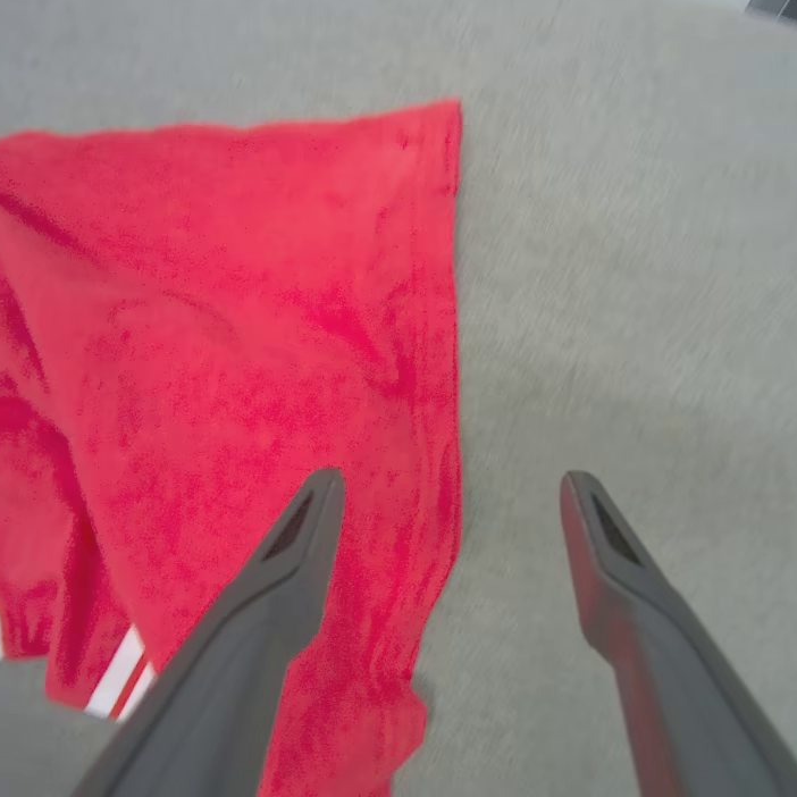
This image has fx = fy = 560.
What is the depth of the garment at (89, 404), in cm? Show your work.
Real size ≈ 22.8 cm
Opposite edges: (89, 135), (89, 709)
Size in the image = 709 - 135 = 574 px
Distance from the camera = focal length × real size / size in the image = 560 × 22.8 / 574 = 22.2 cm
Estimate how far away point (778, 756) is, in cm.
5.7
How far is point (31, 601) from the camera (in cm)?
20.9
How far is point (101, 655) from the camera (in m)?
0.205
